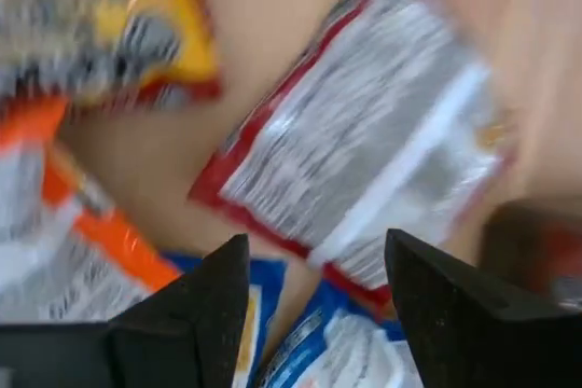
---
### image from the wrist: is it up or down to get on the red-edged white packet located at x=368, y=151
up

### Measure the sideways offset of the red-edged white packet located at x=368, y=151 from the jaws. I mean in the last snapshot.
right: 3.8 centimeters

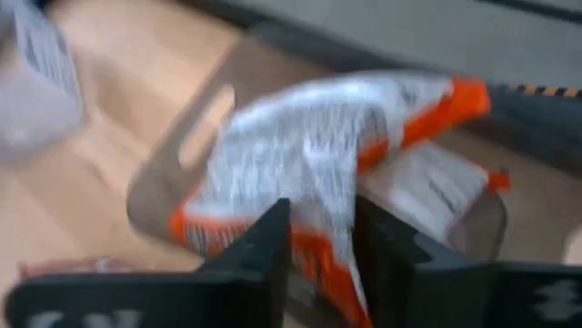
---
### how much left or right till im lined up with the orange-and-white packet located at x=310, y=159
left: 0.3 centimeters

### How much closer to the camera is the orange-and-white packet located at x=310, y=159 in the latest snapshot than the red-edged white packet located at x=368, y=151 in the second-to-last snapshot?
8.2 centimeters

